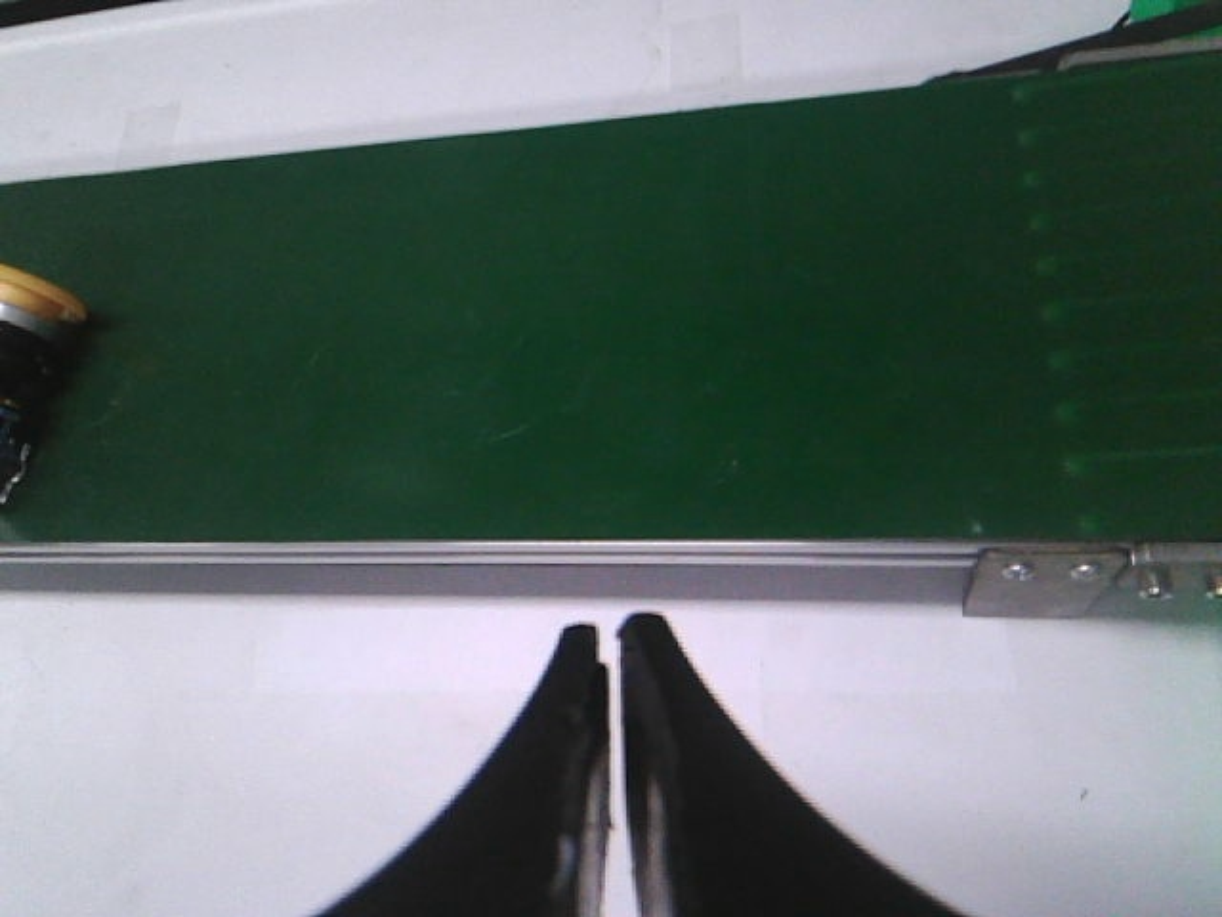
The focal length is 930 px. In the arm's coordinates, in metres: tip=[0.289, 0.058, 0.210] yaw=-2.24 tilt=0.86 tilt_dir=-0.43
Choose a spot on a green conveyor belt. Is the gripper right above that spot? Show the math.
Green conveyor belt: at (913, 314)
Spot straight below the gripper: (766, 794)
Error right in the picture ≈ 0.056 m
Error up in the picture ≈ 0.126 m
Picture right, in the arm's axes = (cos(yaw), sin(yaw)) = (cos(-2.24), sin(-2.24)) = (-0.620, -0.784)
Picture up, in the arm's axes = (-sin(yaw), cos(yaw)) = (0.784, -0.620)
Move = error right × picture right + error up × picture up = 0.056 × (-0.620, -0.784) + 0.126 × (0.784, -0.620) = (0.064, -0.122) m
Goal = tip + move = (0.289, 0.058) + (0.064, -0.122) = (0.353, -0.064) m
Distance to move = √(0.064² + (-0.122)²) = 0.138 m
Lined up (within 0.02 m)? 0.138 ≥ 0.02, so no
